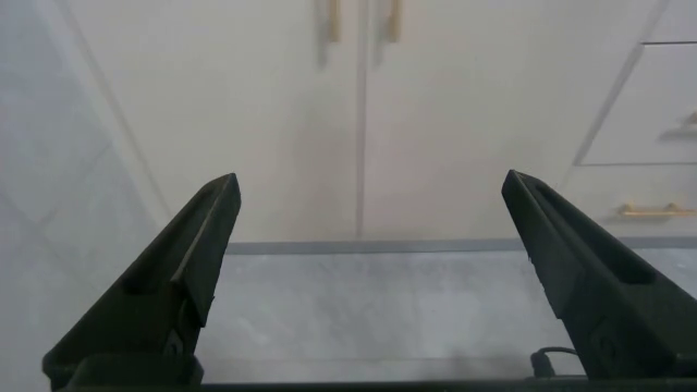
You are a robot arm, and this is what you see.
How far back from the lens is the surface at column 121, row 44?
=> approx. 48.7 centimetres
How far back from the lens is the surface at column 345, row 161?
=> approx. 63.0 centimetres
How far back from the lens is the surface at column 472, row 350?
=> approx. 72.4 centimetres
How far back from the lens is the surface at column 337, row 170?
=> approx. 64.3 centimetres
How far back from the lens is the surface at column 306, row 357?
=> approx. 71.2 centimetres
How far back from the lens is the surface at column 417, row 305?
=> approx. 79.0 centimetres
